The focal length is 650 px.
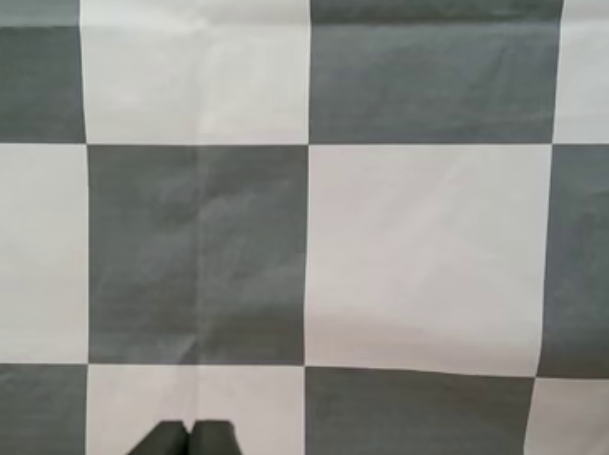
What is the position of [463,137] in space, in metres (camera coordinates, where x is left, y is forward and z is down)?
(-0.101, 0.428, -0.057)

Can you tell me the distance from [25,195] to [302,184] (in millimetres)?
192

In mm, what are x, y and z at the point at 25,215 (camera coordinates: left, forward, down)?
(194, 441, -8)

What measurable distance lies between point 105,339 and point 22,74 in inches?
7.44

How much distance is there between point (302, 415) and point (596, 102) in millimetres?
280

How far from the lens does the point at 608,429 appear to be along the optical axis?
1.462 ft

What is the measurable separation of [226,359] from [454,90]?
235mm

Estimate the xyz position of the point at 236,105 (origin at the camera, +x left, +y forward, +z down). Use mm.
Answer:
(46, 439, -81)

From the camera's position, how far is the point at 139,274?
1.467 ft

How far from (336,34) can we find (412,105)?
6.8cm

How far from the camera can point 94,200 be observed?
44.4cm

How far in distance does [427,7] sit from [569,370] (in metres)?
0.255

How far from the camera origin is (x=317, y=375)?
1.465 feet

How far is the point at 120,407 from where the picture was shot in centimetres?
44.2

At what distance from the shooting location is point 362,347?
44.3cm

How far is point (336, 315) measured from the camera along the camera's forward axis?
1.450 feet

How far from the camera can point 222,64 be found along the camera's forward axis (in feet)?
1.430

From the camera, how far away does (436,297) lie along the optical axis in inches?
17.18
